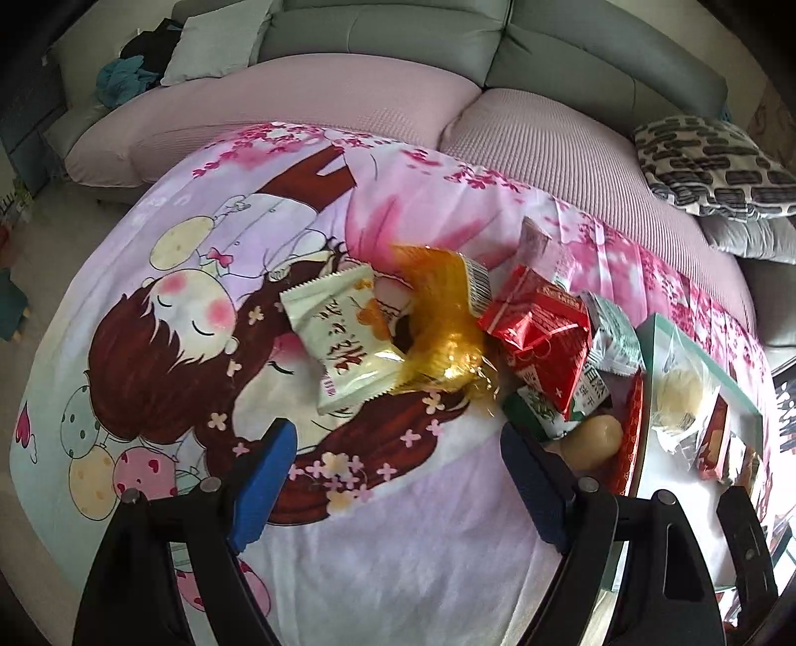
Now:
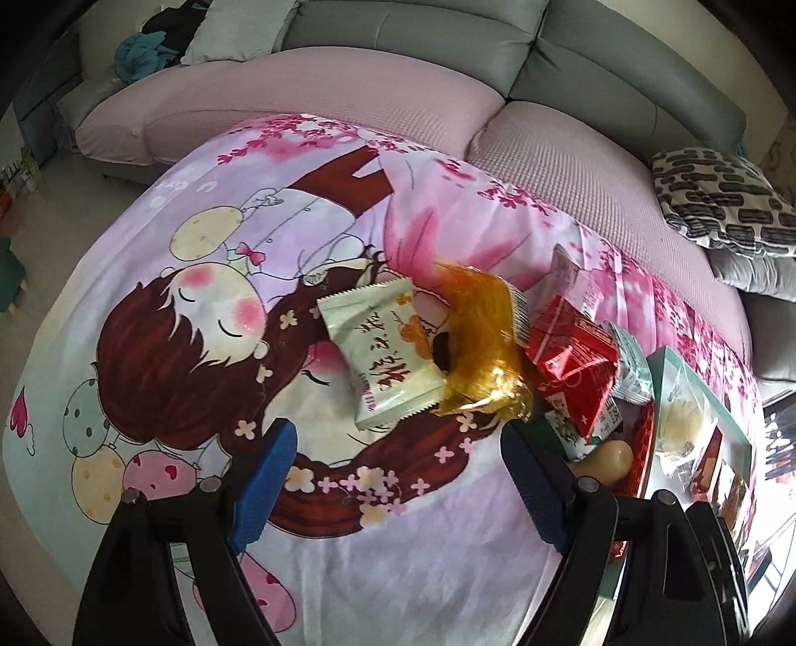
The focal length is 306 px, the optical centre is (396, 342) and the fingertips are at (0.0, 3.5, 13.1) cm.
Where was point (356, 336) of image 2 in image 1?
[315, 324]
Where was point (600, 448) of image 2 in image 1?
[584, 425]
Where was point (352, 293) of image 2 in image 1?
[312, 284]
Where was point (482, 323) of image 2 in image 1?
[435, 298]
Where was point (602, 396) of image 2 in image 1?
[577, 366]
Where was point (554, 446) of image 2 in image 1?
[534, 427]
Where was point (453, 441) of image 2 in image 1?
[419, 424]
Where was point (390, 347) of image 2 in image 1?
[347, 331]
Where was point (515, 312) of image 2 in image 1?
[471, 285]
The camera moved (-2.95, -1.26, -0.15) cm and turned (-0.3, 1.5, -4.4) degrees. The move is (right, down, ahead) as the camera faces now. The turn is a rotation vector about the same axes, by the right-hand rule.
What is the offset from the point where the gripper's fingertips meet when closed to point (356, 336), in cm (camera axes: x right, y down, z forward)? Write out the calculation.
In image 1: (315, 324)
Lens distortion: small
Corrected for the turn = (315, 324) rotated by (0.3, -1.5, 4.4) degrees = (308, 316)
Parallax in x = 308 − 356 = -48 px
Pixels from centre = 308 − 396 = -88 px
Depth = (focal length × move right − pixels from centre × move ahead) ÷ parallax = (306 × (-2.95) − (-88) × (-0.15)) ÷ (-48) = (-902.7 − 13.2) ÷ (-48) = -915.9 ÷ (-48) = 19.1 cm
Right of the camera = (x − centre x) × depth ÷ focal length = (356 − 396) × 19.1 ÷ 306 = -2.5 cm
Down from the camera = (y − centre y) × depth ÷ focal length = (336 − 342) × 19.1 ÷ 306 = -0.4 cm
Offset = (right, down, depth) − fingertips = (-2.5, -0.4, 19.1) − (0.0, 3.5, 13.1) = (-2.5, -3.9, 6.0) cm
Is that point where the fingertips would close? no
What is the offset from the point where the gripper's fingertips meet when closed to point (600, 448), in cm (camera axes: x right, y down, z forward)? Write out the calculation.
In image 1: (584, 425)
Lens distortion: too large to triangulate
Depth by eye ≈ 16.5 cm
Right of the camera ≈ 13.9 cm
Down from the camera ≈ 7.2 cm
Offset = (right, down, depth) − fingertips = (13.9, 7.2, 16.5) − (0.0, 3.5, 13.1) = (13.9, 3.7, 3.4) cm
Is that point where the fingertips would close? no
